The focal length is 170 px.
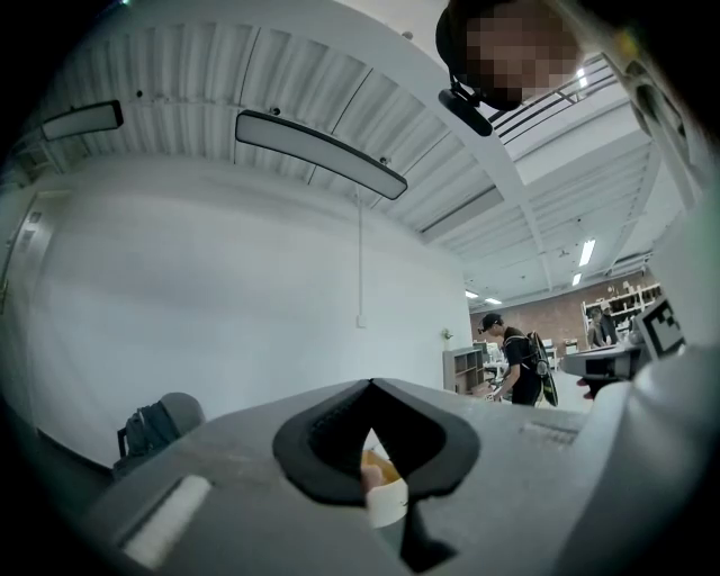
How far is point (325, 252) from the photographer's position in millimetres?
1355

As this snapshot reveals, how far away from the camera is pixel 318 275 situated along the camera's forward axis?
1272 millimetres

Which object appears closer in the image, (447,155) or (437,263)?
(447,155)

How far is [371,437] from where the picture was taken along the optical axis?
58.5 cm

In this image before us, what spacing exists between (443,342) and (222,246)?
7.633 ft

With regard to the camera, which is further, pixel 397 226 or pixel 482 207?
pixel 397 226

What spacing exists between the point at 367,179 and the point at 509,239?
101.09 inches

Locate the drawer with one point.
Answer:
(381, 487)

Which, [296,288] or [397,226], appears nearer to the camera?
[296,288]

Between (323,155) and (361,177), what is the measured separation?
292 mm

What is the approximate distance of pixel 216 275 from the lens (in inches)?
34.53

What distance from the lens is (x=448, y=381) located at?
1.674m

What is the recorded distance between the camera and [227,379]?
76.7cm

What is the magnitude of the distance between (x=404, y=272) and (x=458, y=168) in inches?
46.26

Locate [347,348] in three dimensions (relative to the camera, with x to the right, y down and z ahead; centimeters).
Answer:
(-13.2, 42.9, 123.3)

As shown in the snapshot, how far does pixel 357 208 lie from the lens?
1.701 meters

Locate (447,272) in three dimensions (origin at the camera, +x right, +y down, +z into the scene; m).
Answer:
(1.217, -0.273, 2.350)

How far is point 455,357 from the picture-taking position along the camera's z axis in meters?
1.755
